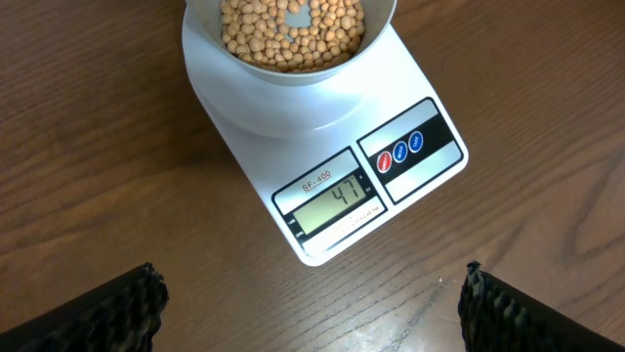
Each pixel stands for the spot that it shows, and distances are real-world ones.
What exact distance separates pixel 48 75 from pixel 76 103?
30 mm

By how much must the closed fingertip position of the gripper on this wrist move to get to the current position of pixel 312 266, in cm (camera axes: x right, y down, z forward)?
(-0.1, 3.3, 14.2)

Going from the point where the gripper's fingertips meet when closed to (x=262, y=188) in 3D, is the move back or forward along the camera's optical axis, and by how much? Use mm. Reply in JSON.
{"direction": "forward", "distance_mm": 124}

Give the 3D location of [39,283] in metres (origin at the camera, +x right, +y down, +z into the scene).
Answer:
(-0.195, 0.075, 0.222)

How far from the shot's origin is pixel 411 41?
0.26 m

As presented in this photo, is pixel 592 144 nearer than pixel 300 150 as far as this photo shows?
No

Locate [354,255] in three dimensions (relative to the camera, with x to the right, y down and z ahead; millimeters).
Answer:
(30, 60, 241)

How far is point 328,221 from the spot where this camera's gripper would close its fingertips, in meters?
0.13

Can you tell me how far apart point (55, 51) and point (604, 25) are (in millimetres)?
459

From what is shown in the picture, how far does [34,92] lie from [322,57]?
21.9 cm

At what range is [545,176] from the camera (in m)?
0.26

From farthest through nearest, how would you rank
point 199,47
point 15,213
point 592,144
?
point 592,144, point 15,213, point 199,47

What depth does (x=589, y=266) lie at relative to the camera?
0.26 m

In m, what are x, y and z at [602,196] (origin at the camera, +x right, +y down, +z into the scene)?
(0.240, 0.016, 0.262)

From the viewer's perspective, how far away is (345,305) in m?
0.24

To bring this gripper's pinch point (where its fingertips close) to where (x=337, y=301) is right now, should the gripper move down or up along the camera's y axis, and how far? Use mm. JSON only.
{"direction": "down", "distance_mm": 59}

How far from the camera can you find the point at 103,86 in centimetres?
24.0

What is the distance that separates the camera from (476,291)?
9.4 centimetres

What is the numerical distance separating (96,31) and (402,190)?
0.870 feet

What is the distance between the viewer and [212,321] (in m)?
0.23

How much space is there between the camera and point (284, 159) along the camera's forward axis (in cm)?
22.2

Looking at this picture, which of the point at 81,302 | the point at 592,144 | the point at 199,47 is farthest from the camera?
the point at 592,144

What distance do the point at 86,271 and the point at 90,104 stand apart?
0.405 feet

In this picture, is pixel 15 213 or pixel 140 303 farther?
pixel 15 213

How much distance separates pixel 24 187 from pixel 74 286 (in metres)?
0.08

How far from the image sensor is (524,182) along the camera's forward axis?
258 millimetres
